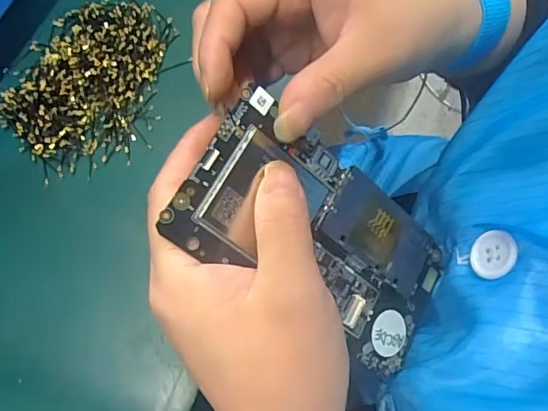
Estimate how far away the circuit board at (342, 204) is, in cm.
19.7
